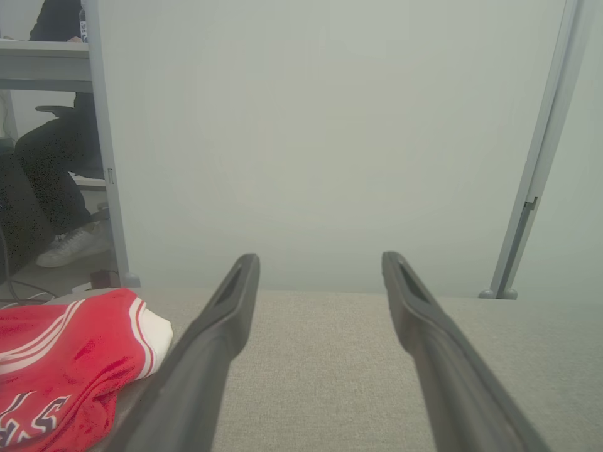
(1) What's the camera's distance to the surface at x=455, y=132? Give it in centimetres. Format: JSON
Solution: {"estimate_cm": 68.0}
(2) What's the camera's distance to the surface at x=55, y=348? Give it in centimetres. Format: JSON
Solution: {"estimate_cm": 29.9}
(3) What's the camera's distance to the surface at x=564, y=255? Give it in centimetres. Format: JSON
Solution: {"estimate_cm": 75.9}
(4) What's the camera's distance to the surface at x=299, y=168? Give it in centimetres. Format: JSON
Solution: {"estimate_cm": 71.1}
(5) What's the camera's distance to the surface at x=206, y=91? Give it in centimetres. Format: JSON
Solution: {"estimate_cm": 67.0}
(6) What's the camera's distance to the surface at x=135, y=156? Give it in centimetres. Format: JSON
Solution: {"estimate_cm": 71.6}
